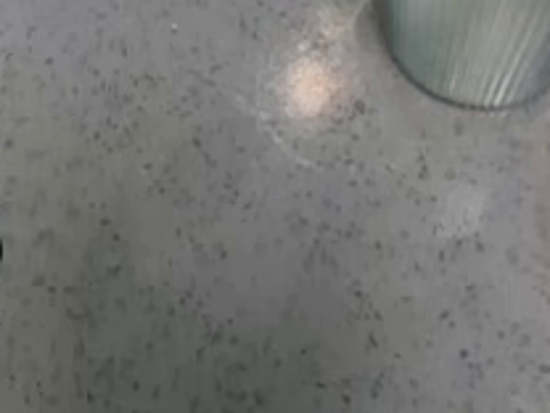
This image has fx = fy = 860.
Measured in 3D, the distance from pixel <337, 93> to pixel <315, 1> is 1.7 inches.
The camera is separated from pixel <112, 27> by 13.3 inches.
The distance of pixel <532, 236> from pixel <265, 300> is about 3.7 inches.
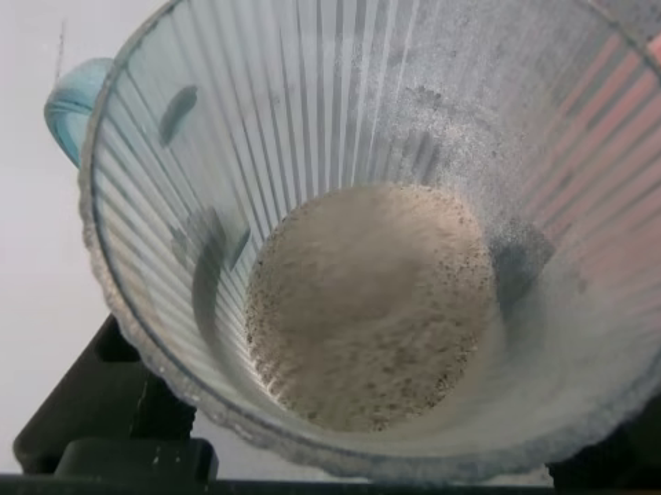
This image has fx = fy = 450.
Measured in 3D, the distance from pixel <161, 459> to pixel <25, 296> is 12.1 inches.
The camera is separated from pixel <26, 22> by 11.7 inches.
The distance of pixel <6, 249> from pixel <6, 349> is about 2.8 inches.
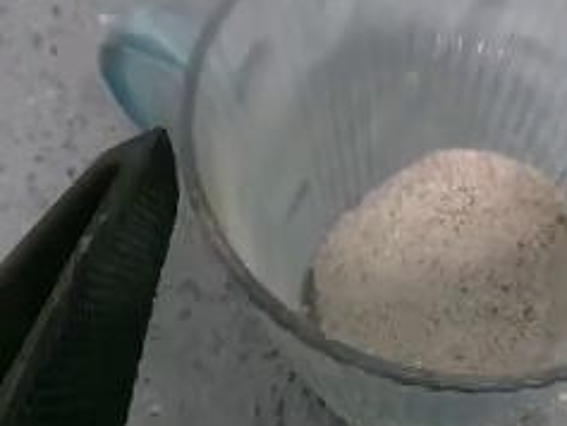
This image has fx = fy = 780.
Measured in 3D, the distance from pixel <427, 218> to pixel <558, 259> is 1.5 inches.
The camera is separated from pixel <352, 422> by 7.7 inches.
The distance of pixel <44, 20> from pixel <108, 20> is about 0.8 inches.
